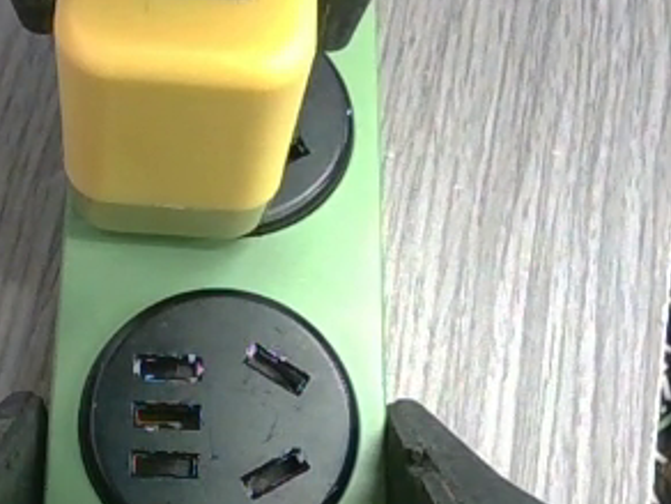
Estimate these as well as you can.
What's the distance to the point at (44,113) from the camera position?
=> 17.0 centimeters
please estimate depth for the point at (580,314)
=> 18.3 centimeters
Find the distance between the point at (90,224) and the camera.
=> 12.7 centimeters
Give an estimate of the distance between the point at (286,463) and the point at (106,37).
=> 5.6 centimeters
